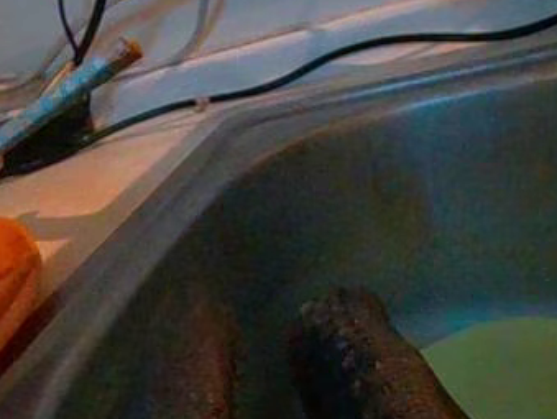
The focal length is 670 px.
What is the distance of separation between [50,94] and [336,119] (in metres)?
0.216

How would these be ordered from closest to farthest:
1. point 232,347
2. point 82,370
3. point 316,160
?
point 232,347
point 82,370
point 316,160

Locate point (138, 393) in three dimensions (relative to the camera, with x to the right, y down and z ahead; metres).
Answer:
(-0.016, 0.020, 0.071)

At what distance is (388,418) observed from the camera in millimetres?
69

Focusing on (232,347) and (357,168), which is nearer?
(232,347)

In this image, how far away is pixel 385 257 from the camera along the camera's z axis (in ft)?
1.360

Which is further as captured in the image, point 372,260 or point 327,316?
point 372,260

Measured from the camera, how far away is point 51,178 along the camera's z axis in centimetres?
46.3

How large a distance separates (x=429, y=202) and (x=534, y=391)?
0.123 m

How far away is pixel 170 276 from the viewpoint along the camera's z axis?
292 millimetres

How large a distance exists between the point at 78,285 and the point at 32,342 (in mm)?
39

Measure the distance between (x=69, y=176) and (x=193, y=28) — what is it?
0.508ft

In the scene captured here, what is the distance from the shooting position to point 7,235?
0.309m

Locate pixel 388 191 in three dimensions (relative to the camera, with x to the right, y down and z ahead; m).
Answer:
(0.065, -0.010, 0.407)

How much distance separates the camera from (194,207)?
0.336 m

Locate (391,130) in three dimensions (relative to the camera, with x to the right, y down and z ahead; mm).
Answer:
(66, -46, 402)

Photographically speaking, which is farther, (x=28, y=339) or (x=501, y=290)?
(x=501, y=290)

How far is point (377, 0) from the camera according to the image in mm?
479

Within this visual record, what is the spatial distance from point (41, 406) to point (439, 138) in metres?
0.281

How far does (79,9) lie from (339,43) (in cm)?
20.6

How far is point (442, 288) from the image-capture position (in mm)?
422

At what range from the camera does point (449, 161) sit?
0.401m

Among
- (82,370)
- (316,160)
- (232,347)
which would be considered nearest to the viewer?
(232,347)
